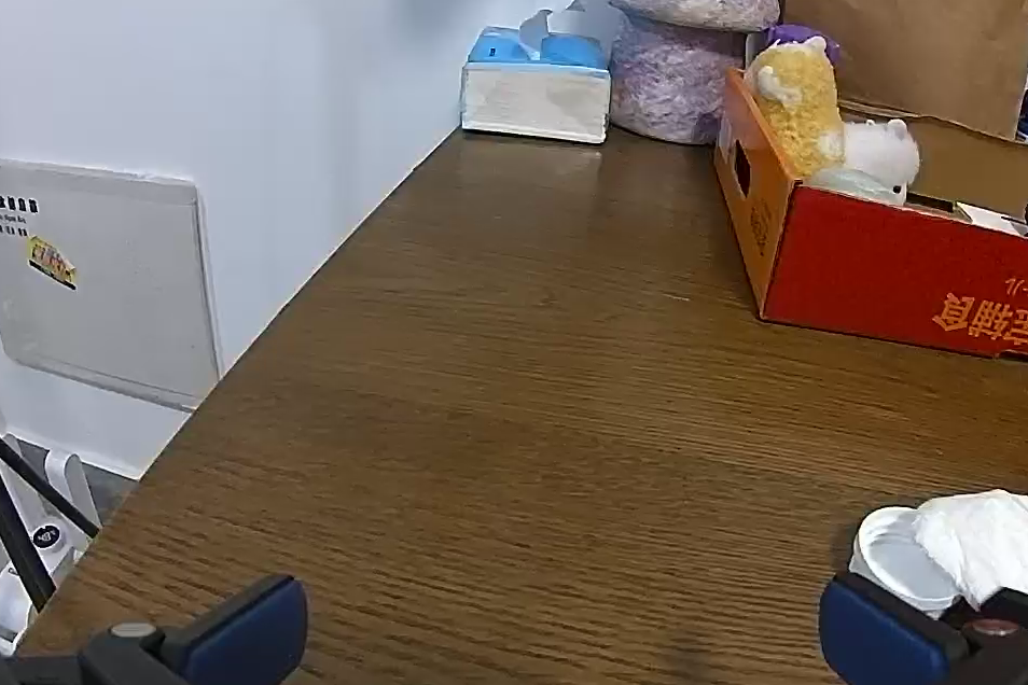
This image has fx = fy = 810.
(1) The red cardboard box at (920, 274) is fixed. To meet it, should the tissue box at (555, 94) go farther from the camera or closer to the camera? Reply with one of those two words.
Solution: closer
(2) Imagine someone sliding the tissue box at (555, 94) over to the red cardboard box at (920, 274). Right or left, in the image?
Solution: right
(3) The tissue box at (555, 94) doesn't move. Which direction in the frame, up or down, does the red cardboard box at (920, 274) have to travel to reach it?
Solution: up
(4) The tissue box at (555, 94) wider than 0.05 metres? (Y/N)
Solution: Y.
